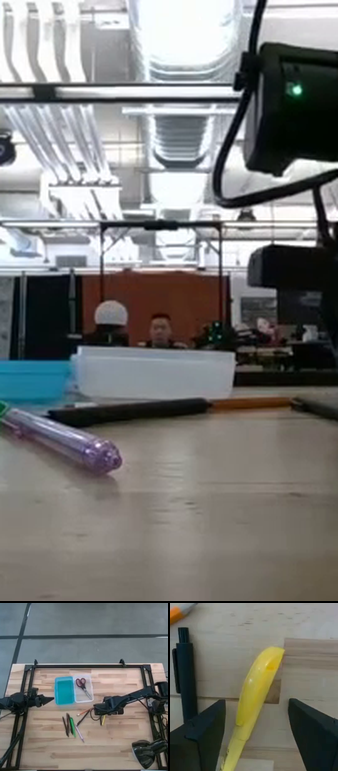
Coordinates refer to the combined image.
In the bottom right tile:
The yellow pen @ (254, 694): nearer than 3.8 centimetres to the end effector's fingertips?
yes

